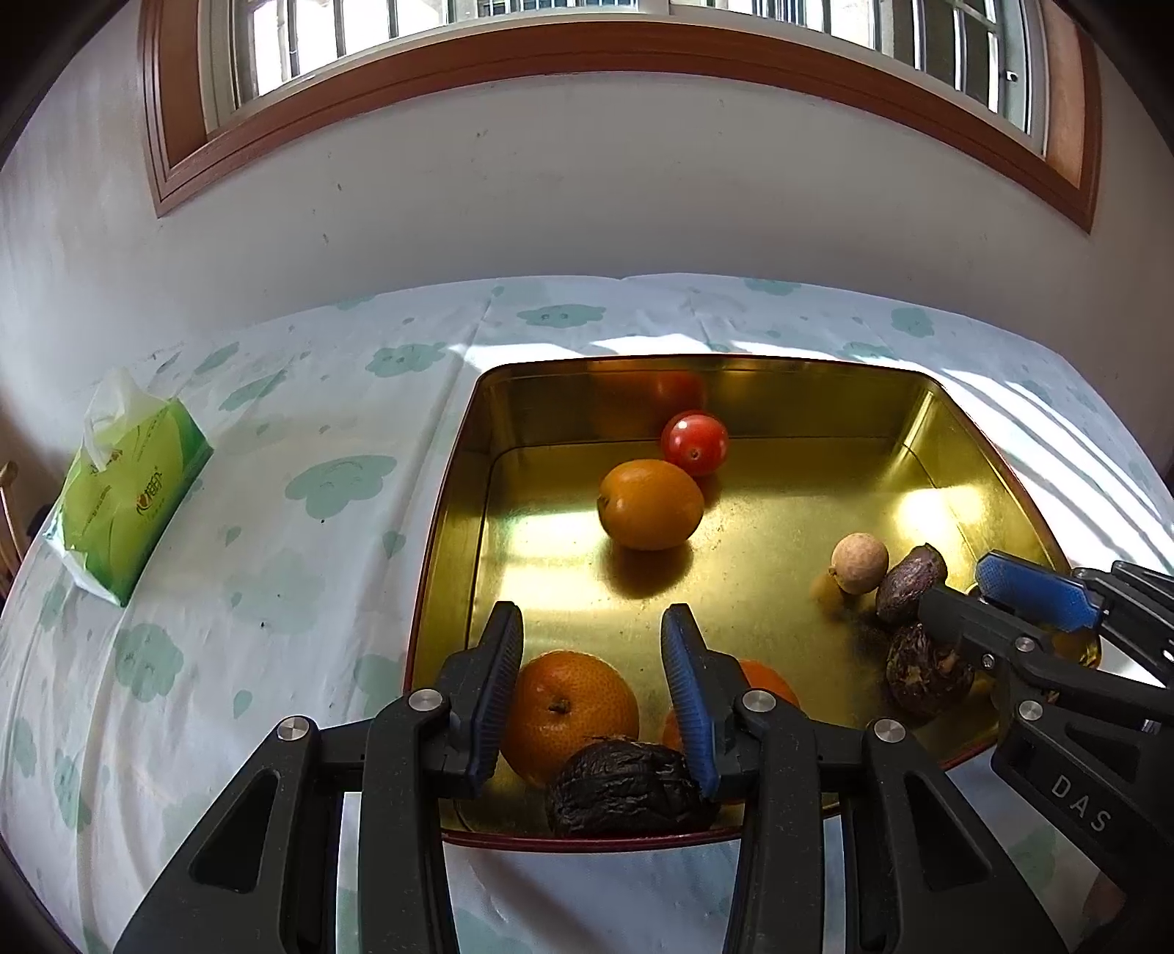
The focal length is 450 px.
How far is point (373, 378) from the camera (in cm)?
28.5
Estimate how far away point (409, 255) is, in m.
0.48
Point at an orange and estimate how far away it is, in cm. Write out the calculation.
Position in the image: (650, 505)
Edges: (597, 505), (704, 505)
Apparent span = 704 - 597 = 107 px
Physical span ≈ 4.0 cm
Distance from the camera = focal length × physical span / apparent span = 450 × 4.0 / 107 = 16.8 cm
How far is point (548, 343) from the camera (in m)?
0.30
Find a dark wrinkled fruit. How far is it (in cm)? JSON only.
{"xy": [617, 787], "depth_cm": 7.5}
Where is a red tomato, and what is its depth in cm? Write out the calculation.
Position in the image: (695, 442)
Edges: (667, 425), (724, 459)
Apparent span = √((724 - 667)² + (459 - 425)²) = 66 px
Physical span ≈ 2.9 cm
Distance from the camera = focal length × physical span / apparent span = 450 × 2.9 / 66 = 19.8 cm
